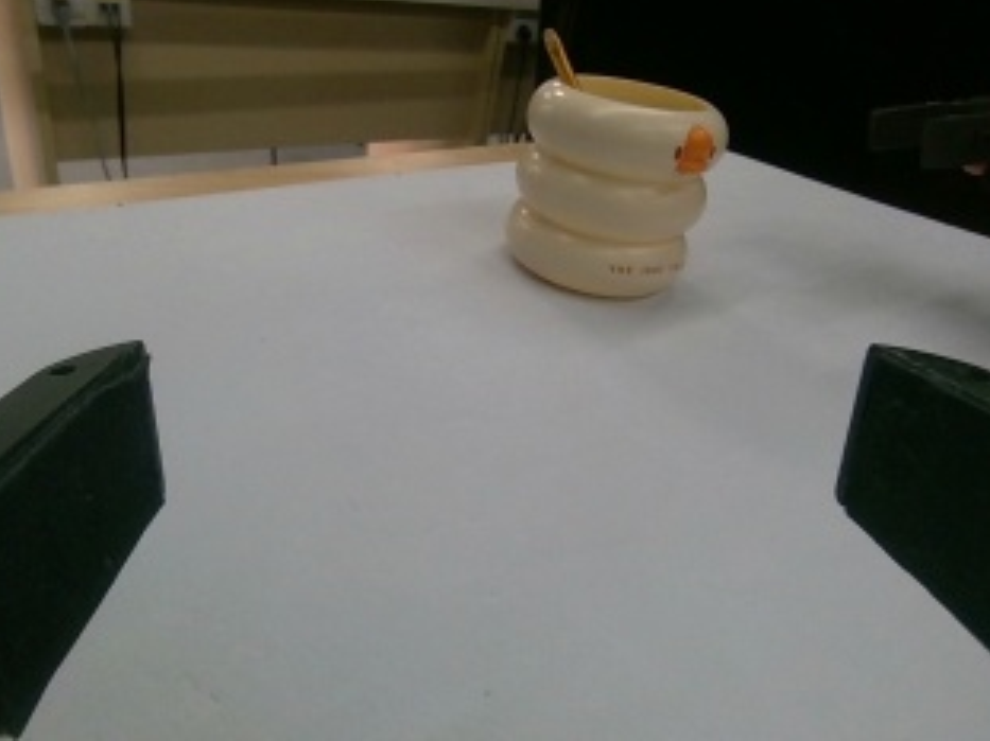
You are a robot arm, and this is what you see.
How wide is the pot at (612, 182) from the gripper's point of view in cm?
9.7 cm
